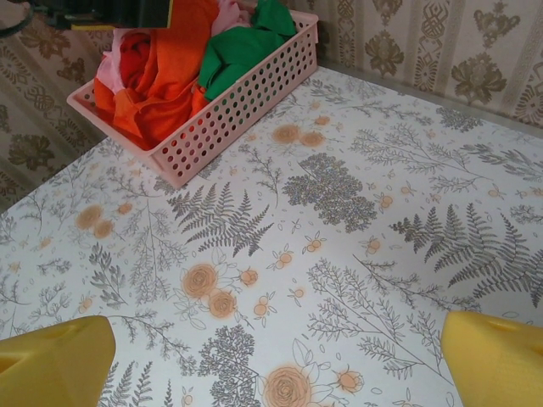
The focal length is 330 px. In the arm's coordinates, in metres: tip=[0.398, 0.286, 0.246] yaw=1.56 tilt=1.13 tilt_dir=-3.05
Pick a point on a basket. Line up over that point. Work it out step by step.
Basket: pixel (229, 119)
Going straight down, the gripper lands: below the picture
Error right in the picture ≈ -0.097 m
Error up in the picture ≈ 0.350 m
Picture right, in the arm's axes = (cos(yaw), sin(yaw)) = (cos(1.56), sin(1.56)) = (0.011, 1.000)
Picture up, in the arm's axes = (-sin(yaw), cos(yaw)) = (-1.000, 0.011)
Move = error right * picture right + error up * picture up = -0.097 * (0.011, 1.000) + 0.350 * (-1.000, 0.011) = (-0.351, -0.093) m
Target = tip + move = (0.398, 0.286) + (-0.351, -0.093) = (0.047, 0.193) m
Distance to move = sqrt((-0.351)^2 + (-0.093)^2) = 0.363 m
Lined up before moving (within 0.02 m)? 0.363 >= 0.02, so no
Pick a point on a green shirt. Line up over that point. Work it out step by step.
Green shirt: pixel (242, 47)
Going straight down, the gripper lands: below the picture
Error right in the picture ≈ -0.065 m
Error up in the picture ≈ 0.420 m
Picture right, in the arm's axes = (cos(yaw), sin(yaw)) = (cos(1.56), sin(1.56)) = (0.011, 1.000)
Picture up, in the arm's axes = (-sin(yaw), cos(yaw)) = (-1.000, 0.011)
Move = error right * picture right + error up * picture up = -0.065 * (0.011, 1.000) + 0.420 * (-1.000, 0.011) = (-0.421, -0.060) m
Target = tip + move = (0.398, 0.286) + (-0.421, -0.060) = (-0.023, 0.226) m
Distance to move = sqrt((-0.421)^2 + (-0.060)^2) = 0.425 m
Lined up before moving (within 0.02 m)? 0.425 >= 0.02, so no
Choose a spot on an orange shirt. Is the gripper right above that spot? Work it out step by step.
Orange shirt: pixel (165, 68)
Going straight down, the gripper lands: below the picture
Error right in the picture ≈ -0.160 m
Error up in the picture ≈ 0.374 m
Picture right, in the arm's axes = (cos(yaw), sin(yaw)) = (cos(1.56), sin(1.56)) = (0.011, 1.000)
Picture up, in the arm's axes = (-sin(yaw), cos(yaw)) = (-1.000, 0.011)
Move = error right * picture right + error up * picture up = -0.160 * (0.011, 1.000) + 0.374 * (-1.000, 0.011) = (-0.376, -0.156) m
Target = tip + move = (0.398, 0.286) + (-0.376, -0.156) = (0.022, 0.130) m
Distance to move = sqrt((-0.376)^2 + (-0.156)^2) = 0.407 m
Lined up (within 0.02 m)? 0.407 >= 0.02, so no
